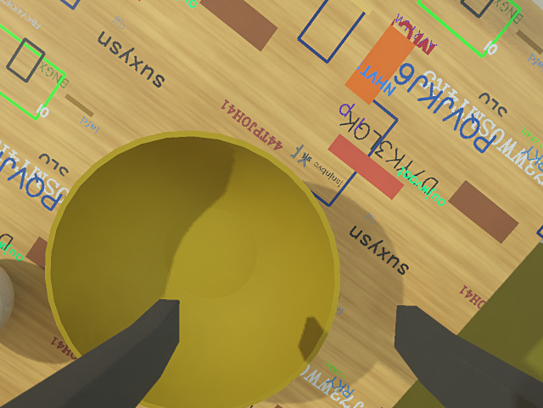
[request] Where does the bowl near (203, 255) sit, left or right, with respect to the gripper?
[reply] left
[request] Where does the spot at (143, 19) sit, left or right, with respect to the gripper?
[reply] left
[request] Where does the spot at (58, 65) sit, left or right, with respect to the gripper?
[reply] left
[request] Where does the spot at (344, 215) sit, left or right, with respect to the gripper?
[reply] right
